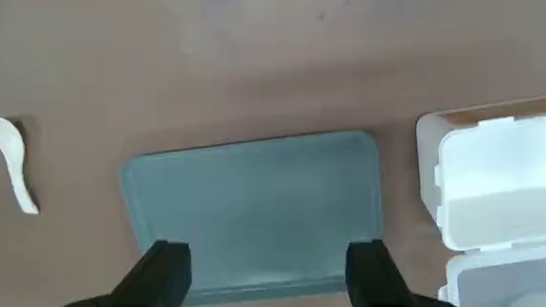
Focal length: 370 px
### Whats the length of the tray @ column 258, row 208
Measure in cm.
35.8 cm.

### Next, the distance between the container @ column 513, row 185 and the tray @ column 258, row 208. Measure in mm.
358 mm.

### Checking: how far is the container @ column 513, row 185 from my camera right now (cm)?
50.7 cm.

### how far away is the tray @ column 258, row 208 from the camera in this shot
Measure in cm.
51.9 cm.

